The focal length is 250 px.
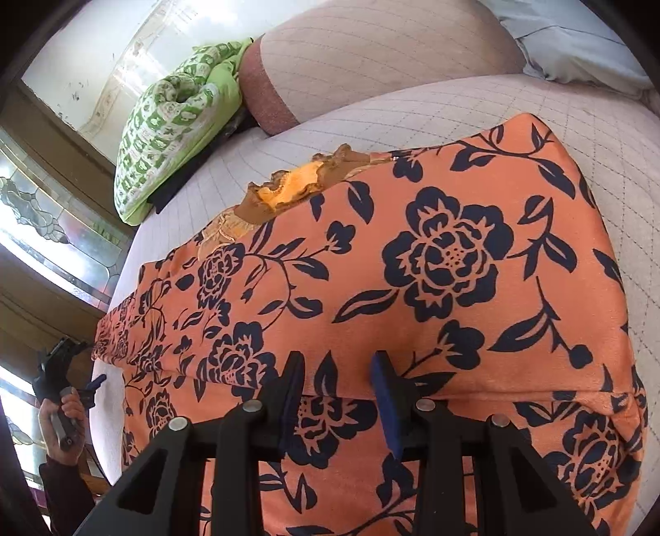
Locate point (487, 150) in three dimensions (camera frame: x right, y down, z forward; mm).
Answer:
(96, -88, 120)

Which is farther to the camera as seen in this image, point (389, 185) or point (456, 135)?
point (456, 135)

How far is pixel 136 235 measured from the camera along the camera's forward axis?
1.891ft

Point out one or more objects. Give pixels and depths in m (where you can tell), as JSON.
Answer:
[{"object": "green-and-white pillow", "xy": [164, 123], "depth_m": 0.287}, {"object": "quilted bed", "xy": [597, 123]}, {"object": "beige bolster", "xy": [371, 54]}]

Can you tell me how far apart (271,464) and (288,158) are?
0.339m

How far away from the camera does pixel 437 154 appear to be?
14.0 centimetres

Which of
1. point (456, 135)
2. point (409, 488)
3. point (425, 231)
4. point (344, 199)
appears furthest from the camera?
point (456, 135)

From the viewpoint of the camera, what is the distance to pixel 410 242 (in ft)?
0.444

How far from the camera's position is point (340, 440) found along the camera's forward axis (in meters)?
0.117

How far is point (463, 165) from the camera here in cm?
12.9

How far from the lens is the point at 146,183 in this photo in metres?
0.414

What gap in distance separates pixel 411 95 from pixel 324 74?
15.8 centimetres

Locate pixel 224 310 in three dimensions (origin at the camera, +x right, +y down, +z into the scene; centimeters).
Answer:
(-8.6, 1.6, 18.6)

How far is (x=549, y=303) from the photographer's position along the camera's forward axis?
0.280 ft

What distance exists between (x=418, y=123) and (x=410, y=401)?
26.4 centimetres

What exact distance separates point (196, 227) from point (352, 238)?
30.0cm

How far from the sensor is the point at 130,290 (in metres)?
0.413

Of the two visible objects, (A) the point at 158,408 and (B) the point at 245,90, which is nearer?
(A) the point at 158,408
